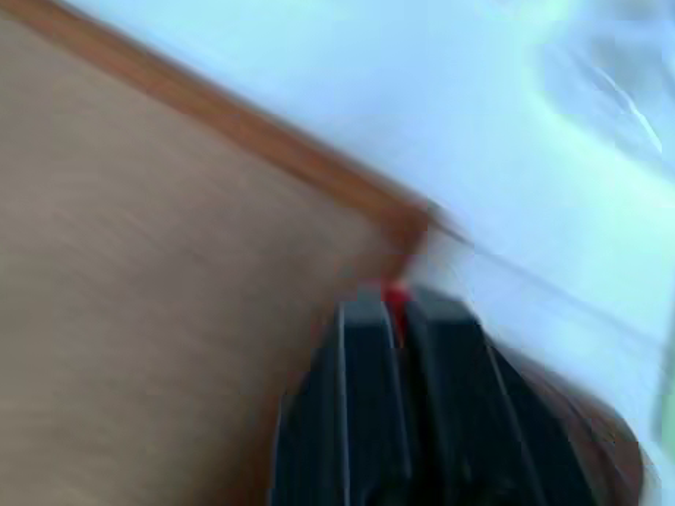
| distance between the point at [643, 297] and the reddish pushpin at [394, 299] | 18.1 cm |
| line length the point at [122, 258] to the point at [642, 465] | 18.2 cm |
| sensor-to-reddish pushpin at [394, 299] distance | 8.5 cm |
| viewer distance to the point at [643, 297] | 22.7 cm |
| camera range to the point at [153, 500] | 15.3 cm |
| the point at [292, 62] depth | 25.9 cm |
